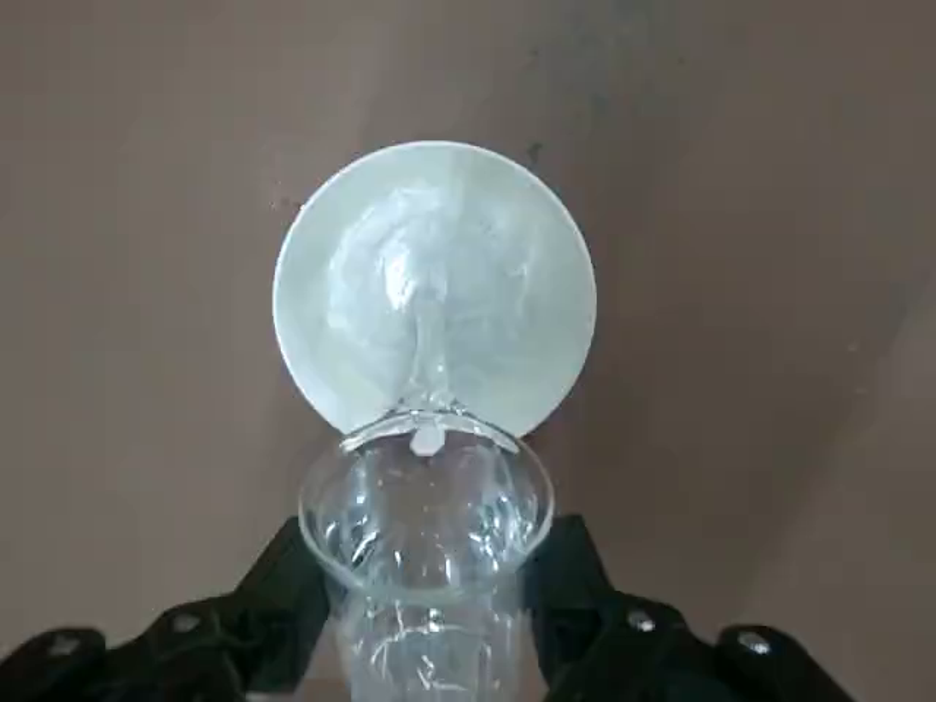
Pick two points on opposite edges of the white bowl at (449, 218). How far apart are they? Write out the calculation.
Physical size ≈ 11.6 cm
Opposite edges: (274, 285), (594, 290)
Size in the image = √((594 - 274)² + (290 - 285)²) = 320 px
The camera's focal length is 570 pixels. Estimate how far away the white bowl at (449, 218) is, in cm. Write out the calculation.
Distance = focal length × physical size / size in the image = 570 × 11.6 / 320 = 20.7 cm
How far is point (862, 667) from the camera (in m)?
0.314
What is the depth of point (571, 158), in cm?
24.1
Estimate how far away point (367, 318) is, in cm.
23.3
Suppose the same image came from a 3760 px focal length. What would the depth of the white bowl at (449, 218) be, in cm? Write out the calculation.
Distance = focal length × physical size / size in the image = 3760 × 11.6 / 320 = 136.3 cm
